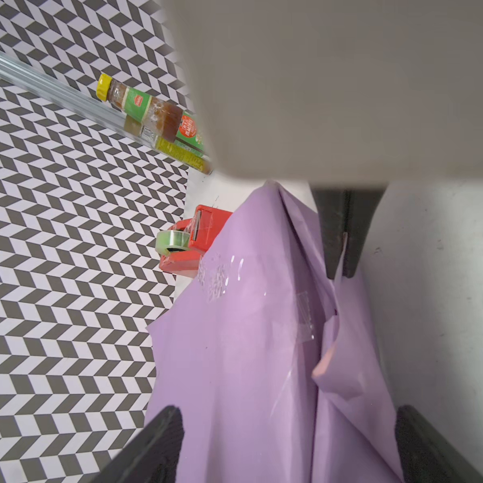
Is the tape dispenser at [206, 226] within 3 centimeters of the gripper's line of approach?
No.
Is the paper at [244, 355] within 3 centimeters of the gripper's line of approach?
Yes.
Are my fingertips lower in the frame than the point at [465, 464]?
No.
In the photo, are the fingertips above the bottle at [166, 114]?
No.
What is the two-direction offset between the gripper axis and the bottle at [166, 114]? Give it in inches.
Left by 6.5 inches / up by 3.4 inches.
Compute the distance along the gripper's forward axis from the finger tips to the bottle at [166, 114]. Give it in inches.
Approx. 15.9 inches.
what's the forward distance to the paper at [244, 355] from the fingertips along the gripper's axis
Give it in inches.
Approx. 1.0 inches.
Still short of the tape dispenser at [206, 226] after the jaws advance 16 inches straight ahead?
No.
